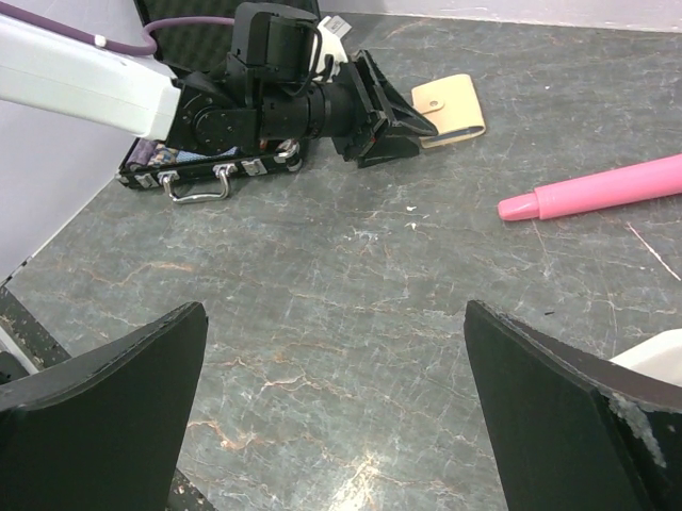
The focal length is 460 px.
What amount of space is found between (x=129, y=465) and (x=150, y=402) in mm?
14

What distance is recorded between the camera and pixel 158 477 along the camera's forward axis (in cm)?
10.9

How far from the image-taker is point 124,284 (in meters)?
0.593

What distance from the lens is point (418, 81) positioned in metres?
0.642

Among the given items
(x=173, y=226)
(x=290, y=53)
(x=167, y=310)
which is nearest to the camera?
(x=290, y=53)

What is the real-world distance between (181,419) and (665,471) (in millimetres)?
110

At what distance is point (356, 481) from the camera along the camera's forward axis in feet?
1.212

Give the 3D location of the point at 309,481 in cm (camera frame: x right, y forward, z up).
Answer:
(-2.6, 38.1, -18.9)

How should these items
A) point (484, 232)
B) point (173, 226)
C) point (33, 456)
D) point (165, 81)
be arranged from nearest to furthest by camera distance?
point (33, 456), point (165, 81), point (484, 232), point (173, 226)

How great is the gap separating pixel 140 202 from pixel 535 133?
54.9cm

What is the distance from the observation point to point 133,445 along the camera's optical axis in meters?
0.097

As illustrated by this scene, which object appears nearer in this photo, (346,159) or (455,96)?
(346,159)

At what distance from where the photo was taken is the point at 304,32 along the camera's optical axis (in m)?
0.395

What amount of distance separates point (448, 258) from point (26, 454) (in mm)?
428

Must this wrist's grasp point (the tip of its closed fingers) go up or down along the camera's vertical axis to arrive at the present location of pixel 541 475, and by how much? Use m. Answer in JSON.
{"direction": "down", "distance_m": 0.028}

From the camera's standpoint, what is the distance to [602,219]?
1.422 feet

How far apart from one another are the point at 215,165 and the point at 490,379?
0.553 metres

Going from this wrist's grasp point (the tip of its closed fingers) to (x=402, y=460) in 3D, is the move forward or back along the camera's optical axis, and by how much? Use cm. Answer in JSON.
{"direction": "forward", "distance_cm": 21.9}

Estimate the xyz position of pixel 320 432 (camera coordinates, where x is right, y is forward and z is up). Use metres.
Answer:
(-0.018, 0.402, -0.156)

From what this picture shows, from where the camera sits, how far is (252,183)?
0.627 metres

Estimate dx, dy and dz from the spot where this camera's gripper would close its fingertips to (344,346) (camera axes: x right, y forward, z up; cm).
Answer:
(0.6, 29.3, -7.0)

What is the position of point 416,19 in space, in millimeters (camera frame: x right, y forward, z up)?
(120, 734, 377)

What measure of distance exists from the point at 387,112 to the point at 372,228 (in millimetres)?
125

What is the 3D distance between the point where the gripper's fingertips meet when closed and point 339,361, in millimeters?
297

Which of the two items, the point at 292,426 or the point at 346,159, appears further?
the point at 346,159

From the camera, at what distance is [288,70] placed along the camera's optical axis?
407 millimetres

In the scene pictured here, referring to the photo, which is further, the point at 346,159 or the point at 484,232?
the point at 346,159
